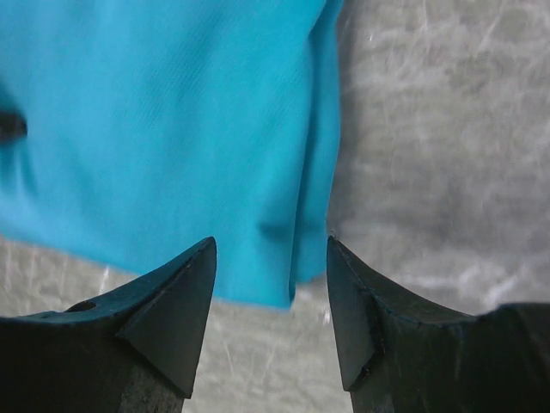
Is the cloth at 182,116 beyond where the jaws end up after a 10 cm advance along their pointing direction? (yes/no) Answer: no
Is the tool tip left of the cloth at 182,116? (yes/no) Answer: no
